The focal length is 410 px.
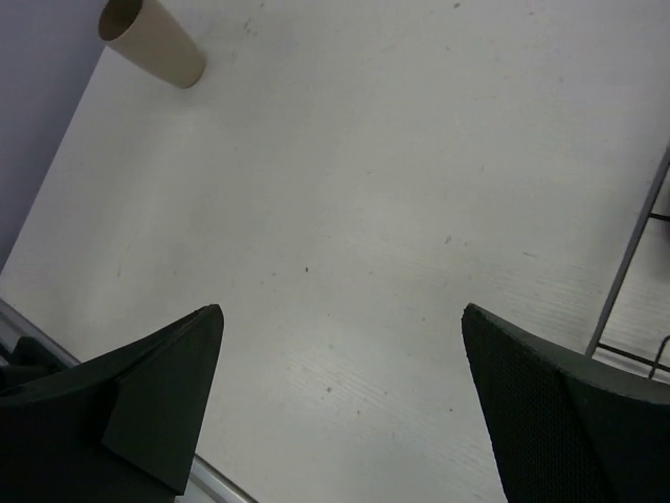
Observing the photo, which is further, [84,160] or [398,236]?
[84,160]

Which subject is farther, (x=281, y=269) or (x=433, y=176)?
(x=281, y=269)

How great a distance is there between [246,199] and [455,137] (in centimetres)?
22.3

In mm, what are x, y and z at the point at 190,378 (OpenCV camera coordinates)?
(-44, 35, 119)

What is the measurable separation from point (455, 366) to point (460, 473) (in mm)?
75

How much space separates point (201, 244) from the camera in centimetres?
45.5

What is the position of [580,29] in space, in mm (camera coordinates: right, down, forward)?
(194, -186, 332)

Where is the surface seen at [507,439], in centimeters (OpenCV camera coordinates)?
(4.3, 4.8, 10.8)

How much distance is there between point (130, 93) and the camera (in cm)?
58.8

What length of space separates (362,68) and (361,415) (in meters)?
0.331

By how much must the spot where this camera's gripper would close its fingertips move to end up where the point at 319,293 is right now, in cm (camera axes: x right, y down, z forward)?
(-2.0, 1.5, 22.7)

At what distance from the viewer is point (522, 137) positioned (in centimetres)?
33.1

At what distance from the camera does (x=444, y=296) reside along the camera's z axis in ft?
1.076

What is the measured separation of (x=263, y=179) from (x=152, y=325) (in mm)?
205

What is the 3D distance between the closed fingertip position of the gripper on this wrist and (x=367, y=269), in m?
0.214

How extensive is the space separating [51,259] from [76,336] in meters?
0.139

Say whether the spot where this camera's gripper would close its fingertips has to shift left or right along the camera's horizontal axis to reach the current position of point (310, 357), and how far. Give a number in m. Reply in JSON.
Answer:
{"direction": "left", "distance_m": 0.028}

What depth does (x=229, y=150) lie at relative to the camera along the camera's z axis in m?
0.471

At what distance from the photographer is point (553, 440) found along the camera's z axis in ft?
0.277

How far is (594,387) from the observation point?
7.4 centimetres

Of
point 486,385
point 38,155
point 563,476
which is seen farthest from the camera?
point 38,155

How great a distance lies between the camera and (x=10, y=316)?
576mm

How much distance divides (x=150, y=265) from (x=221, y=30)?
31.6 cm

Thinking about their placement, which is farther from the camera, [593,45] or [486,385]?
[593,45]

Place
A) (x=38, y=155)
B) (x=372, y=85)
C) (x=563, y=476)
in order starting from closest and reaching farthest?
1. (x=563, y=476)
2. (x=372, y=85)
3. (x=38, y=155)

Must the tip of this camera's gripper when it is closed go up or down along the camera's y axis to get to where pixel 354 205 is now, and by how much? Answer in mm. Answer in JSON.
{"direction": "up", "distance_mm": 66}

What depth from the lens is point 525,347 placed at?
3.95 inches
